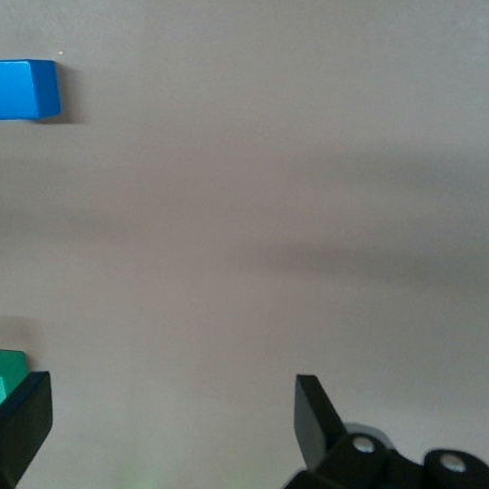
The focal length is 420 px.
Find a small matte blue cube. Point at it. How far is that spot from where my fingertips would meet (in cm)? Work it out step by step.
Where the fingertips would meet: at (177, 384), depth ≈ 16.4 cm
Small matte blue cube: at (20, 87), depth ≈ 36.0 cm
Forward = object depth − fingertip depth = 36.0 − 16.4 = 19.6 cm
Right of the fingertips ≈ -15.0 cm
Down from the fingertips ≈ -18.8 cm
Straight-line distance = √(forward² + right² + down²) = √(19.6² + (-15.0)² + (-18.8)²) = 31.0 cm
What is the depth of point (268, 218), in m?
0.437
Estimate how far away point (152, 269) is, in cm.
47.2
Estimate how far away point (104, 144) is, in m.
0.422
